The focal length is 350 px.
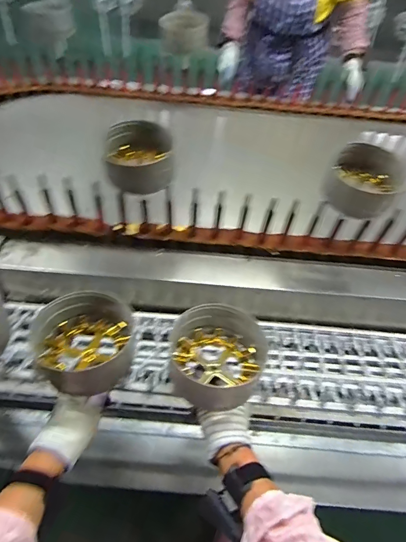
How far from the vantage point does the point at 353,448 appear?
0.728m

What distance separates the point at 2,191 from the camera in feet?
2.474

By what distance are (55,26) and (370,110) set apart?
108.2 cm

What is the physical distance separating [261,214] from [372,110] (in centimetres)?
77.5

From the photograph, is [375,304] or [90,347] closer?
[90,347]

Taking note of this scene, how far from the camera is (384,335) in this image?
837 mm

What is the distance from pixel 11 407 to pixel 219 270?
0.542 metres

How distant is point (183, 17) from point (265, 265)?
806mm

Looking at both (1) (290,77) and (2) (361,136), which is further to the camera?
(1) (290,77)

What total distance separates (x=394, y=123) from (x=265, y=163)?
0.845m

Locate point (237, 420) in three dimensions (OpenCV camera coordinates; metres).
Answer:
(0.049, 0.211, 0.494)

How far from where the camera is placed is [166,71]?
1197mm

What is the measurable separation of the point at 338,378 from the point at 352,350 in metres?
0.080

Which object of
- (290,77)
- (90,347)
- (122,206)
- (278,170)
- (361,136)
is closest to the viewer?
(90,347)

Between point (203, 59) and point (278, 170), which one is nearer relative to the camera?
point (278, 170)

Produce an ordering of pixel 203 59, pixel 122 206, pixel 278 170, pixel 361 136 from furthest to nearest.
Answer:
pixel 361 136, pixel 203 59, pixel 122 206, pixel 278 170

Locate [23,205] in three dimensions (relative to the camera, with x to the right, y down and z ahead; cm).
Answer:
(-40.0, -14.6, 77.9)

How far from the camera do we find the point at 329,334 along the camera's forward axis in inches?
32.42

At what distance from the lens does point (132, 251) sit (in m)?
0.856

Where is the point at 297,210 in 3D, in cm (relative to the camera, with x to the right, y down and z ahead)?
(19.8, -12.6, 73.4)

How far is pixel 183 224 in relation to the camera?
812 millimetres

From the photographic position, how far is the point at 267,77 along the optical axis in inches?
62.77

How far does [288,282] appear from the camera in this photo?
834 mm
